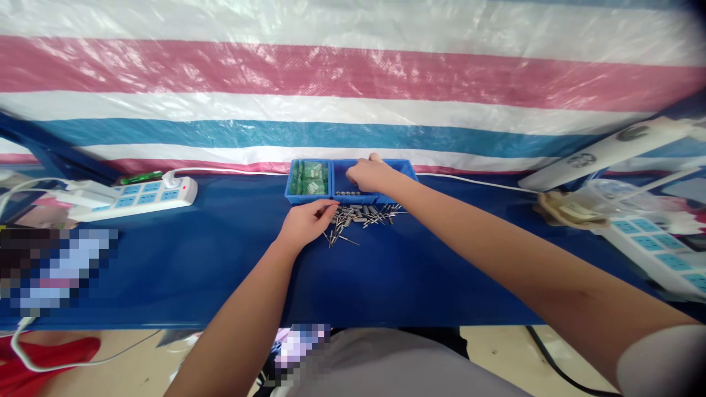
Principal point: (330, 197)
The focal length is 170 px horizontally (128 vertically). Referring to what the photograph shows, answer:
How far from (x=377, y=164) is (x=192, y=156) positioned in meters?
0.435

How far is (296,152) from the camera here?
416 mm

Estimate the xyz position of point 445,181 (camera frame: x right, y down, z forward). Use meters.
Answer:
(0.324, -0.059, 0.489)

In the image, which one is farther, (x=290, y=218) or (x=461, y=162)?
(x=461, y=162)

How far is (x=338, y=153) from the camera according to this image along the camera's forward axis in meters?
0.420

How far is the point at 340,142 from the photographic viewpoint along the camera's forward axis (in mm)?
392

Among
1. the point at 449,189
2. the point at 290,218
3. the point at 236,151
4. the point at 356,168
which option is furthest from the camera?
the point at 449,189

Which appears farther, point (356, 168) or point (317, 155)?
point (317, 155)

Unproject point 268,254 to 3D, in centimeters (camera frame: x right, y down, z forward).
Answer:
(-10.1, 12.6, 28.5)

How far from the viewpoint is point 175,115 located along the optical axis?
0.309 metres

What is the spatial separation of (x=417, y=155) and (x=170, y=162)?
2.055 ft

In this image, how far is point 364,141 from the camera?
1.284 feet

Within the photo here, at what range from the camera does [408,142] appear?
1.290ft

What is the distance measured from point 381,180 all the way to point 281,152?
0.255m

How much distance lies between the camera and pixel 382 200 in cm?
39.9

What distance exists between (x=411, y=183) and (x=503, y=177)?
44.3 centimetres

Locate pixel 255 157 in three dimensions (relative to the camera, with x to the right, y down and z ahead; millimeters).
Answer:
(-180, -125, 421)

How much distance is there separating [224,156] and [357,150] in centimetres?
31.5

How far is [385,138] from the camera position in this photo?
0.384m

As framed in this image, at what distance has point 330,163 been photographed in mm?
427

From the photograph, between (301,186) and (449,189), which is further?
(449,189)

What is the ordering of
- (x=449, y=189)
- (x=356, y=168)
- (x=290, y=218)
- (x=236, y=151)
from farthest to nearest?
(x=449, y=189) → (x=236, y=151) → (x=356, y=168) → (x=290, y=218)

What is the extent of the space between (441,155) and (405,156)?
0.083 meters
